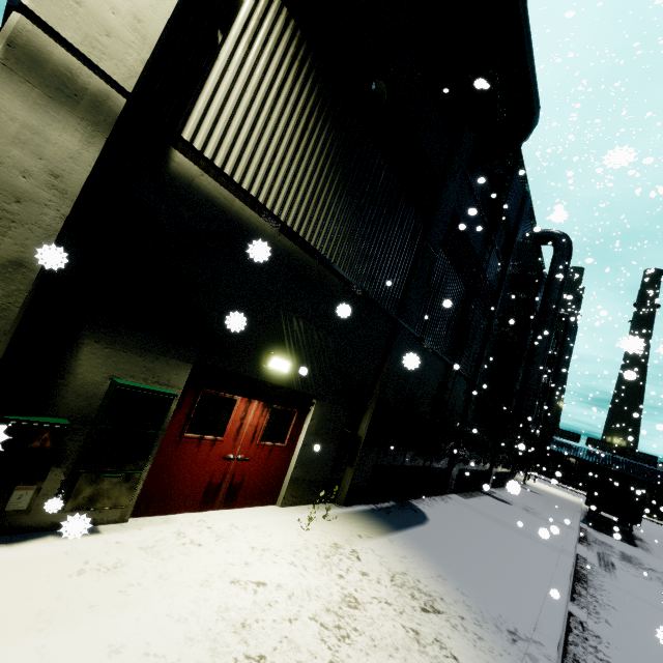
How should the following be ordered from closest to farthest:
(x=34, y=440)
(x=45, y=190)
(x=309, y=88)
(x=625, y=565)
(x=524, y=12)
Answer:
1. (x=45, y=190)
2. (x=34, y=440)
3. (x=309, y=88)
4. (x=524, y=12)
5. (x=625, y=565)

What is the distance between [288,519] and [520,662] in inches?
157

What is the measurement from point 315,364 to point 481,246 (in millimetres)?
9812

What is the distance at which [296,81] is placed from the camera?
5473 mm

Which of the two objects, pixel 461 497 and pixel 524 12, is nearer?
pixel 524 12

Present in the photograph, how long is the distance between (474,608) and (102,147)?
8417 millimetres

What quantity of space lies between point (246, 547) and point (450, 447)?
11.4m

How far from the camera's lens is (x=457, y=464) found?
1473 cm

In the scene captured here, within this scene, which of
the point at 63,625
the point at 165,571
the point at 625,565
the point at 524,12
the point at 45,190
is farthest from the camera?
the point at 625,565

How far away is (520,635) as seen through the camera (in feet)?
17.1

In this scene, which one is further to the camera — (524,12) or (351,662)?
(524,12)

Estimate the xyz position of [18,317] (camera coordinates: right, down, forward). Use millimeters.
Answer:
(-3078, -137, 3256)

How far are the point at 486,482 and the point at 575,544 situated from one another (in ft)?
23.5

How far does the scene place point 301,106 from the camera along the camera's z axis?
5.63 meters

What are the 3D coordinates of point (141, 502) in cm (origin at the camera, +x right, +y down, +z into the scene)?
(-273, 246, 476)

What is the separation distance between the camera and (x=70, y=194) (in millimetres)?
3391

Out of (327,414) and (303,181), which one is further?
(327,414)

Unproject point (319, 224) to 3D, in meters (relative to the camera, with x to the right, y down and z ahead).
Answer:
(-0.23, -2.06, 6.38)

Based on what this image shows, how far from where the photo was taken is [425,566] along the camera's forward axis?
6.48 meters

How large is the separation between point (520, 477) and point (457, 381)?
23909mm

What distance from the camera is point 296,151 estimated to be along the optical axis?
570 centimetres

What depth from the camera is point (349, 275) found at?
730 centimetres

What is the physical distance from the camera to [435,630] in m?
4.58
